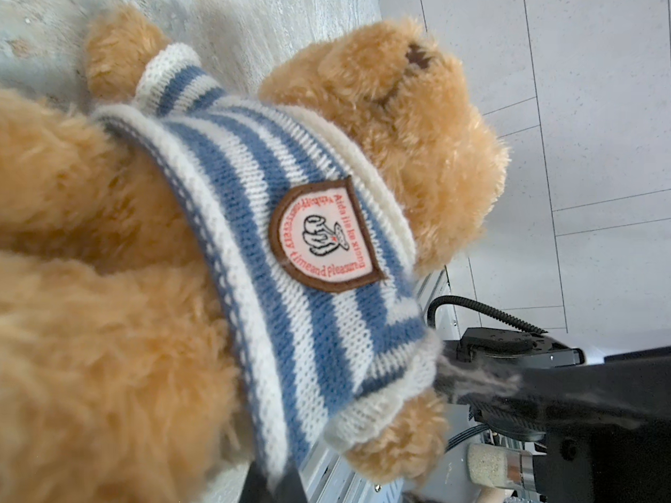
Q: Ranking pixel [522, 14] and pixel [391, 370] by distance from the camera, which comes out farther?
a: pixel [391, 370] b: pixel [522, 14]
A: b: pixel [522, 14]
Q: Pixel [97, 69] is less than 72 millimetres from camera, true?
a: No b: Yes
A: a: No
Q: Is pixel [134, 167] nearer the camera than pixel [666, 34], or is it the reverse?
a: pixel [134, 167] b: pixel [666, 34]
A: a: pixel [134, 167]
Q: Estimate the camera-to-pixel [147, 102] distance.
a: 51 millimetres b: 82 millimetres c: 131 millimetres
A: c: 131 millimetres
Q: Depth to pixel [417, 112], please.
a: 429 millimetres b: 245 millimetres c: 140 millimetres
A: c: 140 millimetres
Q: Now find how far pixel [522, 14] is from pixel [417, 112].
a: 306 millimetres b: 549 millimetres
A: b: 549 millimetres
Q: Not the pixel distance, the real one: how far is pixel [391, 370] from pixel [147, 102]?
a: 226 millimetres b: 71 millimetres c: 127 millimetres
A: c: 127 millimetres
